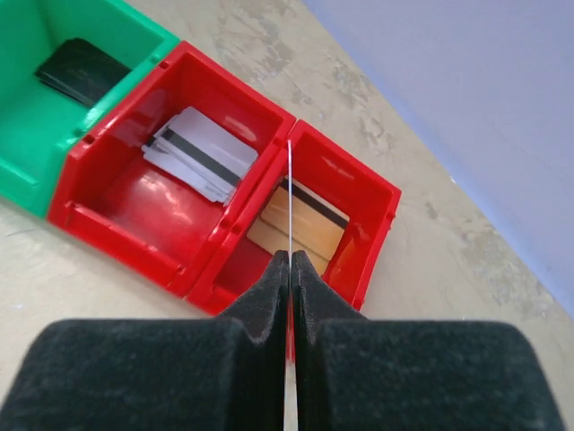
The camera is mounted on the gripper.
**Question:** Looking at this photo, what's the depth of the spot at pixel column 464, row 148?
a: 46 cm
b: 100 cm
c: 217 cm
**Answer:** a: 46 cm

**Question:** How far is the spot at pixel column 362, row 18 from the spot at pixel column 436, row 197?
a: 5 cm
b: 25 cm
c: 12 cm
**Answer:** b: 25 cm

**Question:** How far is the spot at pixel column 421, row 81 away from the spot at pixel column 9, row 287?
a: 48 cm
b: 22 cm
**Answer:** a: 48 cm

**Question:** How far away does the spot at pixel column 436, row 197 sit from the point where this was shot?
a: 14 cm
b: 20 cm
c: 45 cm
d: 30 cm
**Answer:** c: 45 cm

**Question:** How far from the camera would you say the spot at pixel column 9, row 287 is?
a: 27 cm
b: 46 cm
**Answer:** a: 27 cm

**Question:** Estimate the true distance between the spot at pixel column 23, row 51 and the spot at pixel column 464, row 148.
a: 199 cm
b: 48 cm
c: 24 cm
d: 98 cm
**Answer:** b: 48 cm

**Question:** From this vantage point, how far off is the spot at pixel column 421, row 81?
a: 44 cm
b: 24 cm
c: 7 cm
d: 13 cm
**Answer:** a: 44 cm

